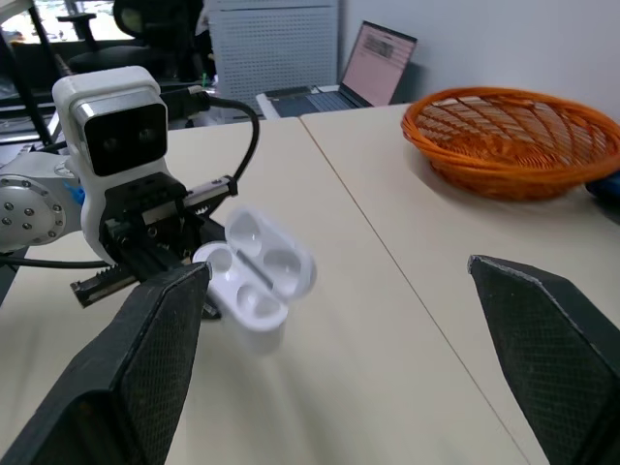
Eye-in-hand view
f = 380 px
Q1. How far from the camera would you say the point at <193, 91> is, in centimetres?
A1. That's 22.3 cm.

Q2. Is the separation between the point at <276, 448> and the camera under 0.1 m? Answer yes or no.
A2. no

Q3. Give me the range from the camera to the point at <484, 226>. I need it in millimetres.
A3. 462 mm from the camera.

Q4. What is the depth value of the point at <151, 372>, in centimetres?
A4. About 6.6 cm.

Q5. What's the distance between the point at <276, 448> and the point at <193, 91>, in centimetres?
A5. About 23.9 cm.

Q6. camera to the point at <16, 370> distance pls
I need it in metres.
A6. Around 0.299 m.

